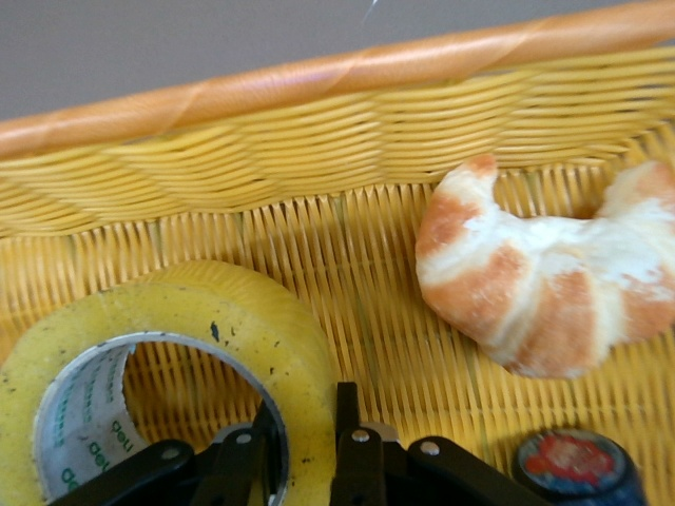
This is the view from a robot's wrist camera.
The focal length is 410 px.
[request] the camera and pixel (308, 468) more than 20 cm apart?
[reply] nope
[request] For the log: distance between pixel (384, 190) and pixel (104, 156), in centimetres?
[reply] roughly 11.0 cm
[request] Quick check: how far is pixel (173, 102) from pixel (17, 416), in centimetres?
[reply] roughly 10.6 cm
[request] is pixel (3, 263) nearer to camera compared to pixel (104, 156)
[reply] nope
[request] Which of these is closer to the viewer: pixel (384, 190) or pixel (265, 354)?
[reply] pixel (265, 354)
